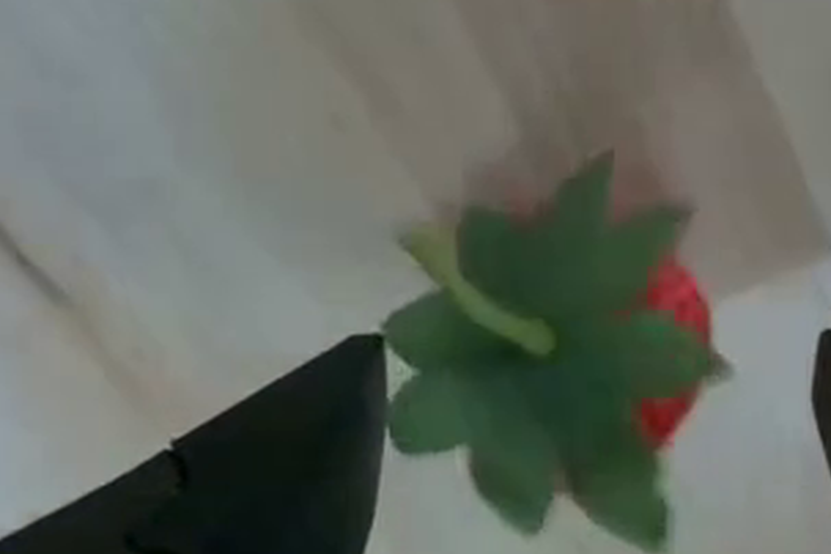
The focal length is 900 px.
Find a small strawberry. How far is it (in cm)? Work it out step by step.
Pixel: (552, 344)
Opposite edges: (406, 307), (711, 376)
Apparent size = sqrt((711 - 406)^2 + (376 - 307)^2) = 313 px
Real size ≈ 4.3 cm
Distance from the camera = focal length * real size / apparent size = 900 * 4.3 / 313 = 12.4 cm
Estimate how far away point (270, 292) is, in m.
0.12
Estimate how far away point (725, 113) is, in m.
0.11
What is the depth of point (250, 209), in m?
0.12
